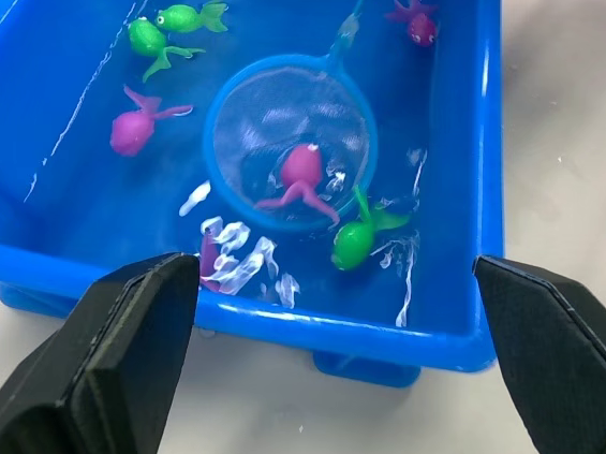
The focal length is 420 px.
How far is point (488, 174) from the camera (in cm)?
13.5
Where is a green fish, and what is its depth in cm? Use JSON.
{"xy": [148, 41], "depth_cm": 21.2}
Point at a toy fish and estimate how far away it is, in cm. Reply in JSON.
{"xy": [179, 18], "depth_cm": 22.3}
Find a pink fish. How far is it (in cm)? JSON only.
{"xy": [134, 127], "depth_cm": 19.2}
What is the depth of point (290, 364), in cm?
17.6
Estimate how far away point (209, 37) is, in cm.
22.8
